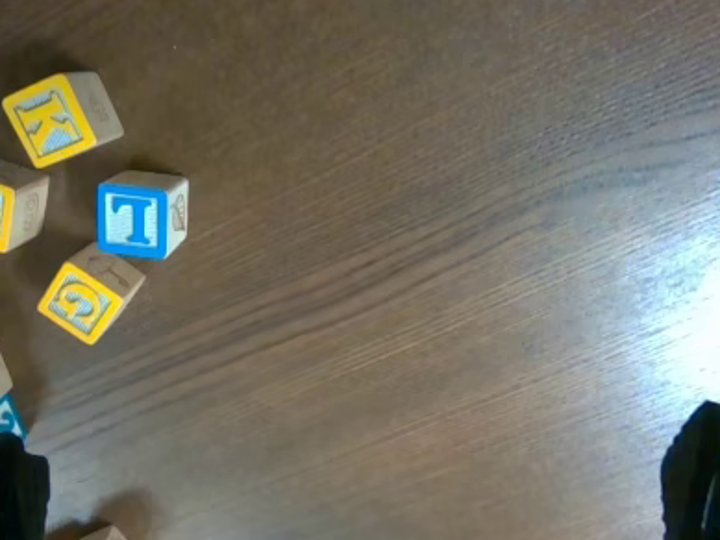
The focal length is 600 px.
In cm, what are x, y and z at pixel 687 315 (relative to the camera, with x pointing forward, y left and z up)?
(29.5, -15.6, -2.1)

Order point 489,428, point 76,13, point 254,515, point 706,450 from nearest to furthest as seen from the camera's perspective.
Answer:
point 706,450 → point 76,13 → point 489,428 → point 254,515

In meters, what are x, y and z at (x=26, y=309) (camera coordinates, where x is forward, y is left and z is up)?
(0.296, 0.170, -0.020)

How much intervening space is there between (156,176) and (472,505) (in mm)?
241

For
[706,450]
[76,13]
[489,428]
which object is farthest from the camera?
[489,428]

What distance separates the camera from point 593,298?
29.2 cm

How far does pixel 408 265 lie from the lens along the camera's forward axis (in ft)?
0.941

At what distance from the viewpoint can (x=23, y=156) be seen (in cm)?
26.8

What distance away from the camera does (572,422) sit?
0.317m

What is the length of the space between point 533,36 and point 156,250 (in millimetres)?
183

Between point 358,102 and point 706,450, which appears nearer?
point 706,450

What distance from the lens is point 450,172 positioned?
0.271m

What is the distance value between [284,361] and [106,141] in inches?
5.33

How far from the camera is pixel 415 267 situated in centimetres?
28.7

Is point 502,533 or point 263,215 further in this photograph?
point 502,533

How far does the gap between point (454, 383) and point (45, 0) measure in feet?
0.851

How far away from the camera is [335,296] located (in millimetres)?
292

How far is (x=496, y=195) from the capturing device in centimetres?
27.5

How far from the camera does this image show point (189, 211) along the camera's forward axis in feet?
0.911

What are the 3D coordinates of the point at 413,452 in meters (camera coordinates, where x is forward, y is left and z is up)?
(0.324, -0.028, -0.097)

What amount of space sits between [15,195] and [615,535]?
35.1 cm

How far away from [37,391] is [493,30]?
0.947 feet

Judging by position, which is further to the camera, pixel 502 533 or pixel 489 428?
pixel 502 533
